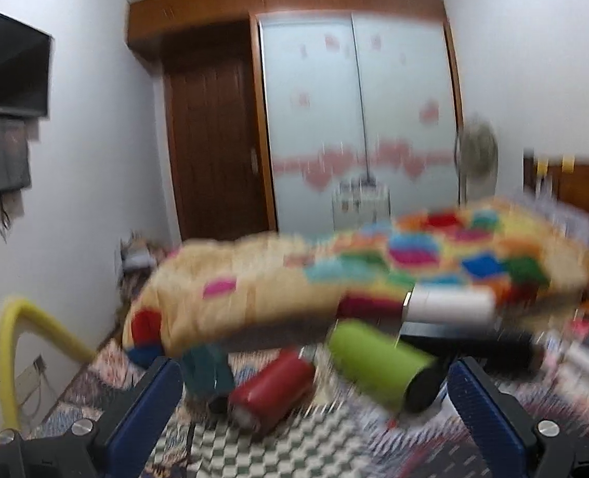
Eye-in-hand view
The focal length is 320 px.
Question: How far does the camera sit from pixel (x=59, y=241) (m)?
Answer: Estimated at 1.24 meters.

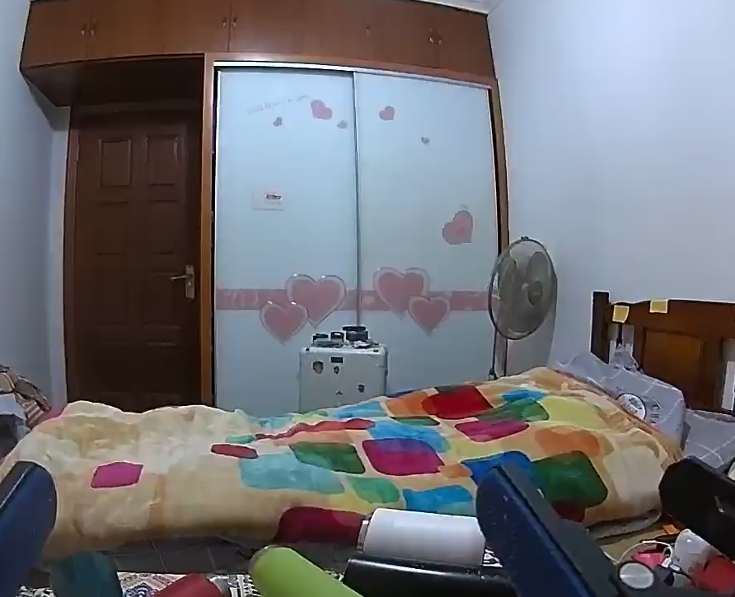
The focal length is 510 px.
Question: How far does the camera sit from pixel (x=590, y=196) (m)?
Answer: Estimated at 1.93 meters.

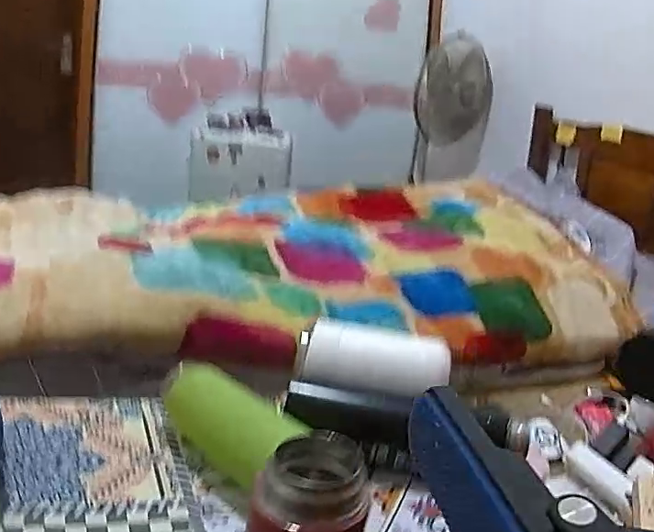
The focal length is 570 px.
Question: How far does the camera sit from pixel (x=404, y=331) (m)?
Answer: Estimated at 0.89 meters.

